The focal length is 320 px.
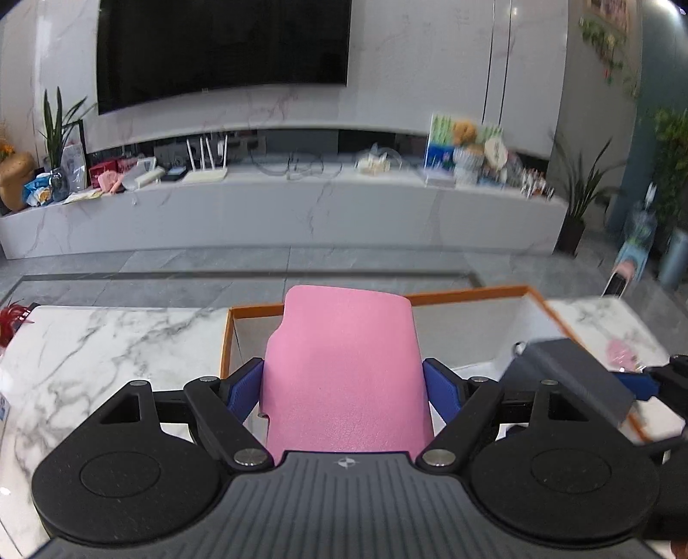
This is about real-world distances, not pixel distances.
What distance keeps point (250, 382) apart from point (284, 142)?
1382 millimetres

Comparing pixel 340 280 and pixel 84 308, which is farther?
pixel 340 280

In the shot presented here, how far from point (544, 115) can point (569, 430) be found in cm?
162.6

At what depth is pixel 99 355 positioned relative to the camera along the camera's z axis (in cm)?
30.5

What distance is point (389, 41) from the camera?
39.49 inches

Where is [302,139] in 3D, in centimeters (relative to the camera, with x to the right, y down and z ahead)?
(-18.4, -65.9, 129.7)

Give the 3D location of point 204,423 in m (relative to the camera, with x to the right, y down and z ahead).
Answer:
(-0.036, 0.034, 0.073)

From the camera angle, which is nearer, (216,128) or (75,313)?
(75,313)

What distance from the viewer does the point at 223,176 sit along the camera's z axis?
1.159 metres

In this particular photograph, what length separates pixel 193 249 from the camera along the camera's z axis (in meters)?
1.286

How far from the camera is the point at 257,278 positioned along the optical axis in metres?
1.138

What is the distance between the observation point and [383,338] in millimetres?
131

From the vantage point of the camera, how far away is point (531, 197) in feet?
3.938

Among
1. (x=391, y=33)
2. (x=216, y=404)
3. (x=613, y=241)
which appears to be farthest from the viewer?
(x=613, y=241)

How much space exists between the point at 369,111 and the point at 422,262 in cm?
66.3

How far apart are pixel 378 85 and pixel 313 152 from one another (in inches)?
16.17

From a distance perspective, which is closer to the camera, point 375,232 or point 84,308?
point 84,308

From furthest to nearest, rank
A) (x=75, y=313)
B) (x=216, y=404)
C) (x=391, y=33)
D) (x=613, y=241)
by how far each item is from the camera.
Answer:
(x=613, y=241) → (x=391, y=33) → (x=75, y=313) → (x=216, y=404)

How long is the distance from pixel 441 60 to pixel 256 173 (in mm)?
902

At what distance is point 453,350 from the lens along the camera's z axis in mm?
285

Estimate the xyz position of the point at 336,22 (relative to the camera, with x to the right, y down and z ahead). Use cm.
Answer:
(-3.2, -100.6, 89.8)

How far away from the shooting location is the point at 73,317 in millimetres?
354

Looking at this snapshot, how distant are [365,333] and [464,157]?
4.331ft
